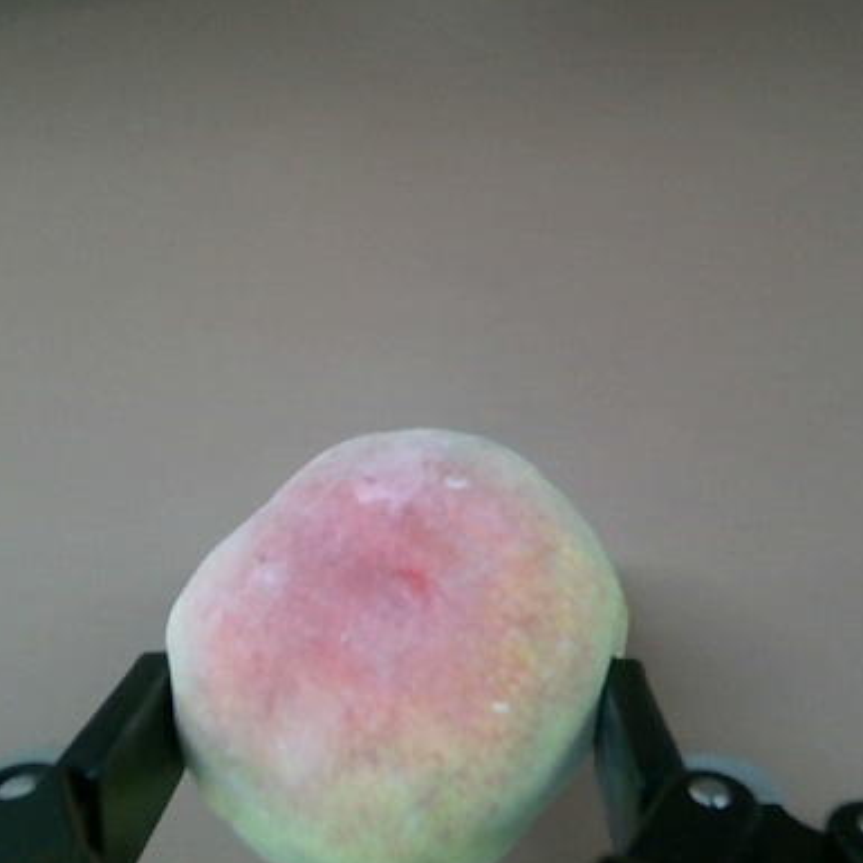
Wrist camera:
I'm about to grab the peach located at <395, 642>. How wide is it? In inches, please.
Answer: roughly 2.7 inches
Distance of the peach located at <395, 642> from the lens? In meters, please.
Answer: I'd say 0.121 meters.
